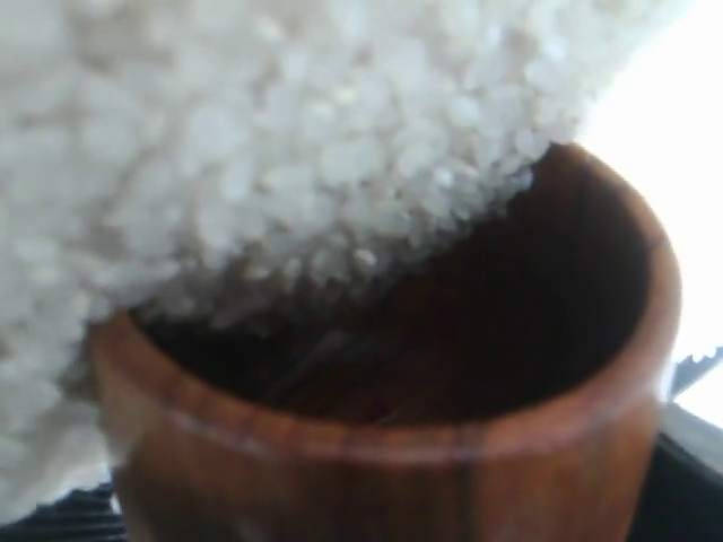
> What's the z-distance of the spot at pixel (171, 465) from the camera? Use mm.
around 61 millimeters
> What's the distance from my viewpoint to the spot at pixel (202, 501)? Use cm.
around 6.1 centimeters
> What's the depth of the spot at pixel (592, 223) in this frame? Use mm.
around 87 millimeters
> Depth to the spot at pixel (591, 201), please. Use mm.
around 87 millimeters
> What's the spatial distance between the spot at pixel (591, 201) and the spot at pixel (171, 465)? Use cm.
around 6.9 centimeters
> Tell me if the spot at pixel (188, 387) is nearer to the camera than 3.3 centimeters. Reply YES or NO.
NO
